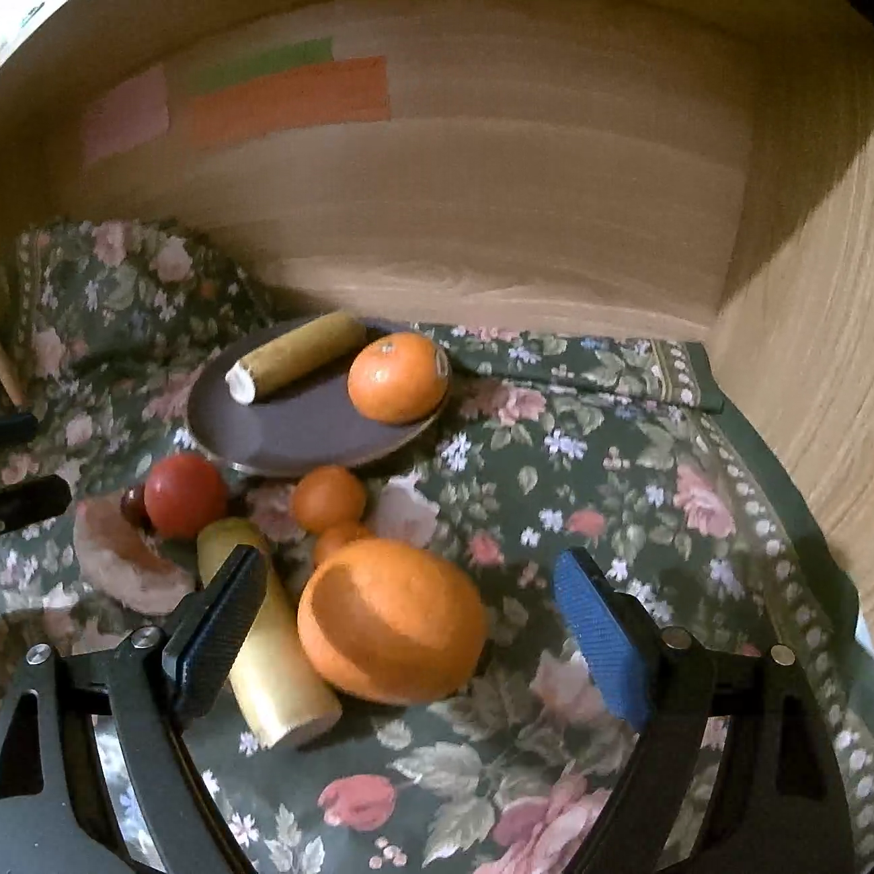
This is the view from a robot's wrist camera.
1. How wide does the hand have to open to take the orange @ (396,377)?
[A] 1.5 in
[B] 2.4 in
B
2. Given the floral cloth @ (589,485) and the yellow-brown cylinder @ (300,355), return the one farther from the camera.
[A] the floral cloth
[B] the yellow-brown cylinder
B
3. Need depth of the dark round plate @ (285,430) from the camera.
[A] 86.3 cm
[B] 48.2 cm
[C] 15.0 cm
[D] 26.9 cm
D
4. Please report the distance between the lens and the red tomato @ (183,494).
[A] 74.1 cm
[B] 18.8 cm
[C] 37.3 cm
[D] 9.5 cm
B
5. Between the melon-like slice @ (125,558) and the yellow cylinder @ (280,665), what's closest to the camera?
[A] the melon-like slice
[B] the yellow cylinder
B
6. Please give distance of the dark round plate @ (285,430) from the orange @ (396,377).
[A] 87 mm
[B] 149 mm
A
